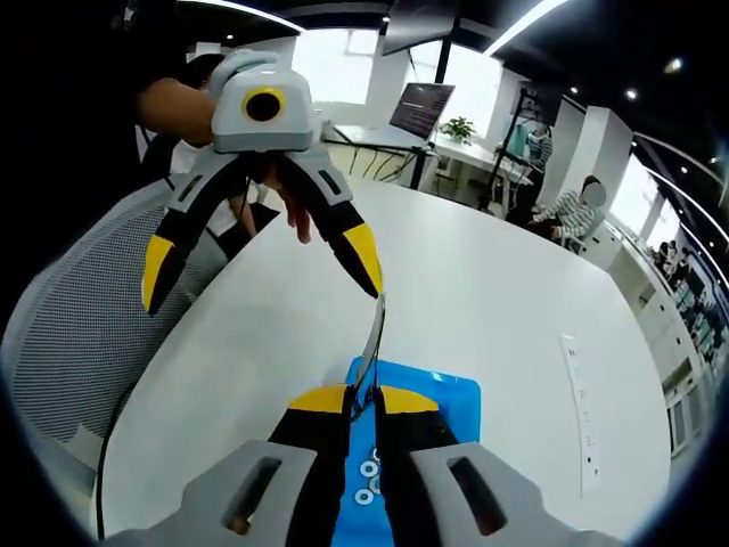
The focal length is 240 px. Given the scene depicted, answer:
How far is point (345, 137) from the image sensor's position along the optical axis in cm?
67.3

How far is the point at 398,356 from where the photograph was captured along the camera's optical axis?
0.871ft

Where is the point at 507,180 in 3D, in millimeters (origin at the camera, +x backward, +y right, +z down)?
(-1753, 1255, -875)

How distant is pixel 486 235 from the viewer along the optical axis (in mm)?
549

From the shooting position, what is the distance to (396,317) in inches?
12.14

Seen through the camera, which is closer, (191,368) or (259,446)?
(259,446)

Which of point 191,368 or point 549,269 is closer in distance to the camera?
point 191,368

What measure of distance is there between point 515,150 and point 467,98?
99.59 inches

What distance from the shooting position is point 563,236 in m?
1.40

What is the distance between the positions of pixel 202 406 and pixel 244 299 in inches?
5.91

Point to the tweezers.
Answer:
(375, 334)

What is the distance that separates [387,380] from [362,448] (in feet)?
0.23

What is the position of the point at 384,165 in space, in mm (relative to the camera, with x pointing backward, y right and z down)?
(-3279, 264, -1670)

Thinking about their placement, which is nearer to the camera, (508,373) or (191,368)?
(191,368)

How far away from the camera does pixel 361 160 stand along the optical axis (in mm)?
3374

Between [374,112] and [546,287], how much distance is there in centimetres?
407.6

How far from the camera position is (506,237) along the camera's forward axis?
568mm

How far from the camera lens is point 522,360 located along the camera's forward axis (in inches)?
11.03
